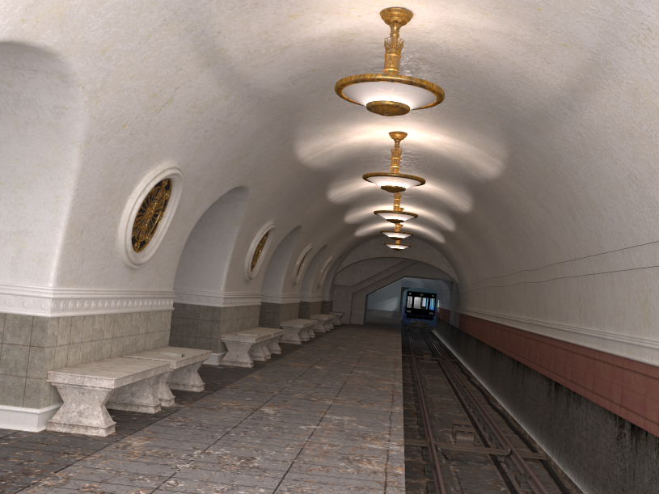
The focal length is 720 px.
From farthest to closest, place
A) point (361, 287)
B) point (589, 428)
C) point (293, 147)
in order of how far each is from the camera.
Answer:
point (361, 287)
point (293, 147)
point (589, 428)

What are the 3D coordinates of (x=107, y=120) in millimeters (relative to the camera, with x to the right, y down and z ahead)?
(-1861, -1063, 6041)

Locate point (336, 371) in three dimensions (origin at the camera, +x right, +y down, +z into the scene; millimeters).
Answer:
(131, 2213, 12739)

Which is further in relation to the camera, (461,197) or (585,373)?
(461,197)

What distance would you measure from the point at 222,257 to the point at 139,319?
3924 millimetres

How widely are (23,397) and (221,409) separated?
2.35 meters

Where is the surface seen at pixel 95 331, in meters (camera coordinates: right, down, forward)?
(-2.32, 0.83, 7.16)

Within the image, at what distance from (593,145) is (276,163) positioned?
16.8ft

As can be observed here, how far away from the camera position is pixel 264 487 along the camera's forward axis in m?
5.06

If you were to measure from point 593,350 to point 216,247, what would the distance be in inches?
245

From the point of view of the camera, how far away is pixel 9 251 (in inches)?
247

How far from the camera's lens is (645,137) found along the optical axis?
6127mm

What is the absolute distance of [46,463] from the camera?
5.18m

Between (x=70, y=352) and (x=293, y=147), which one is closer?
(x=70, y=352)

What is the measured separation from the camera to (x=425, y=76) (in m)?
8.32

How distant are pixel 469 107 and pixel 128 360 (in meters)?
5.08

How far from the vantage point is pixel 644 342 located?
24.4ft

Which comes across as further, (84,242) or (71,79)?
(84,242)

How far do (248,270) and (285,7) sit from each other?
7754mm

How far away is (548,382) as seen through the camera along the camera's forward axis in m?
12.5

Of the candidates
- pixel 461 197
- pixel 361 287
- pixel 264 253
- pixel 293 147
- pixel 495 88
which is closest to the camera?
pixel 495 88

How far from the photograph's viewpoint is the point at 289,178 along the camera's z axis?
12.4 m

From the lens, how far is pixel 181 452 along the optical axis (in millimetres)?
5859
